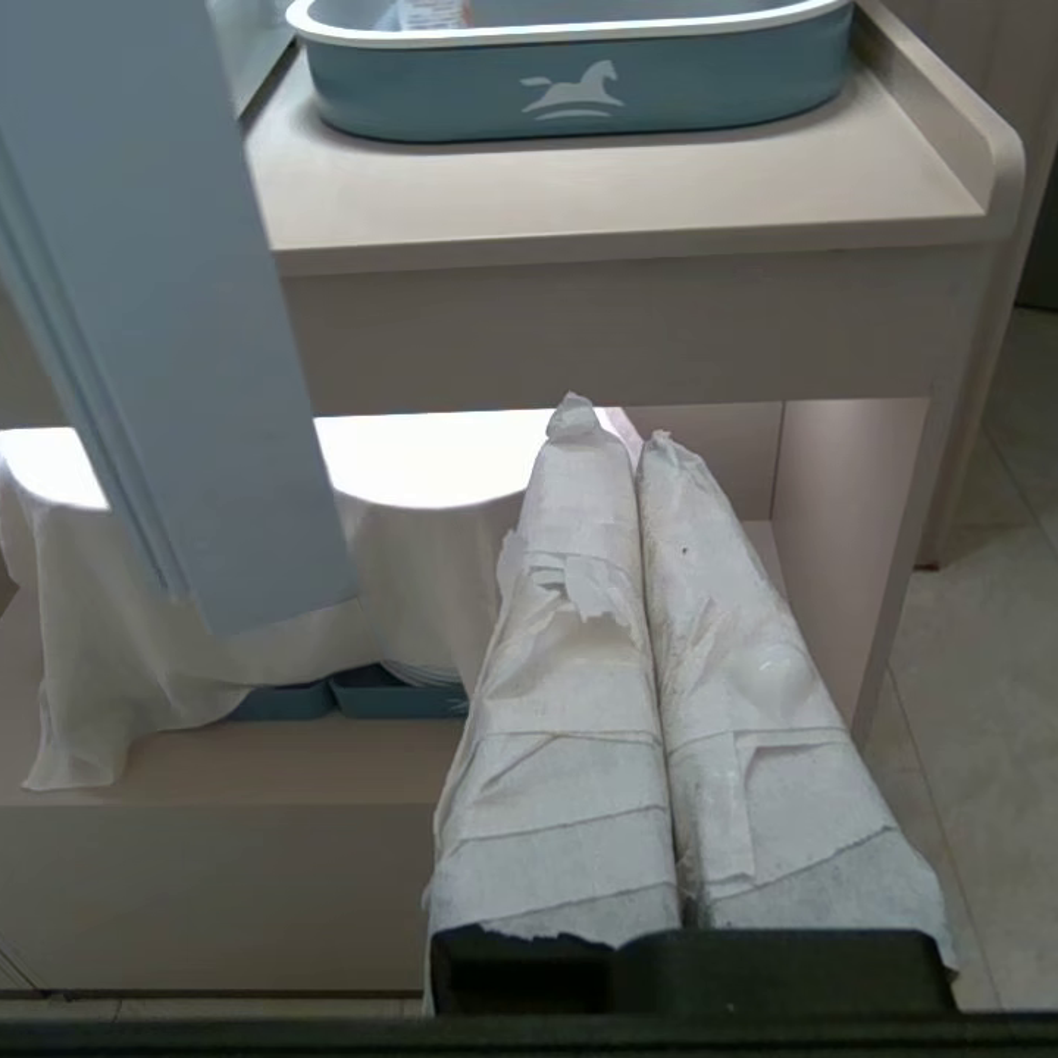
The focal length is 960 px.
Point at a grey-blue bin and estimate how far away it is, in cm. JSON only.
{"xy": [567, 68], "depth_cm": 52.5}
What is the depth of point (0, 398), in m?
0.529
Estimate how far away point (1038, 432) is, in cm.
169.3
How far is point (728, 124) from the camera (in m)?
0.543
